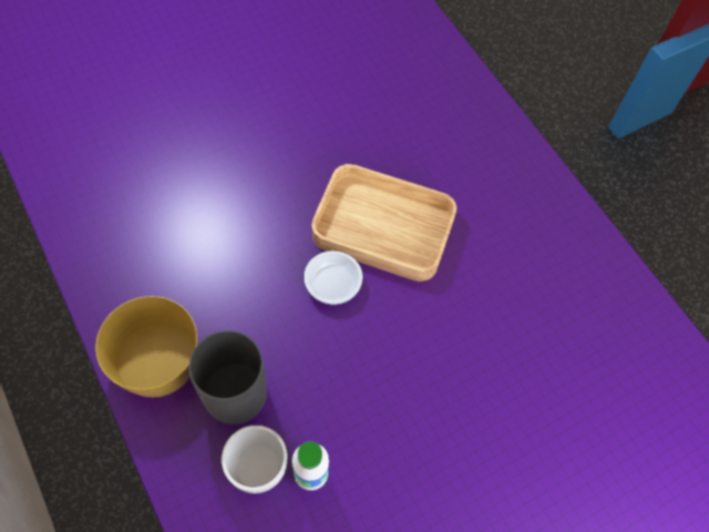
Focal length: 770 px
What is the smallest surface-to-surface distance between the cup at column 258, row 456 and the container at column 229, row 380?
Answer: 0.02 meters
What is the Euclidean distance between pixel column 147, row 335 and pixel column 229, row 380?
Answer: 0.13 meters
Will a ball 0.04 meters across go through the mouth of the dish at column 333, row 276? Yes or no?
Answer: yes
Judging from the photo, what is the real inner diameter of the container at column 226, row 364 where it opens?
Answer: 0.08 meters
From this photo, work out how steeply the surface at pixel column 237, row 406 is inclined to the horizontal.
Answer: 90°
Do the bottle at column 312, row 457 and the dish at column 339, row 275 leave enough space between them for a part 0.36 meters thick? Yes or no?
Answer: no
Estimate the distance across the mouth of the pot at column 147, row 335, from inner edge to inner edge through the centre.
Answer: 0.13 meters
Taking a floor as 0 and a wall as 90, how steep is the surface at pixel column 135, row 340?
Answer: 1°
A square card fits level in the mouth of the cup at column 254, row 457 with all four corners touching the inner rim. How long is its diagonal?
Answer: 0.07 meters
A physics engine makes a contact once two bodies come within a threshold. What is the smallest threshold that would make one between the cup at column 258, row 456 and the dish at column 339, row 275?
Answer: 0.20 meters
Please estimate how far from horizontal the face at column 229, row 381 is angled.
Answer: 0°
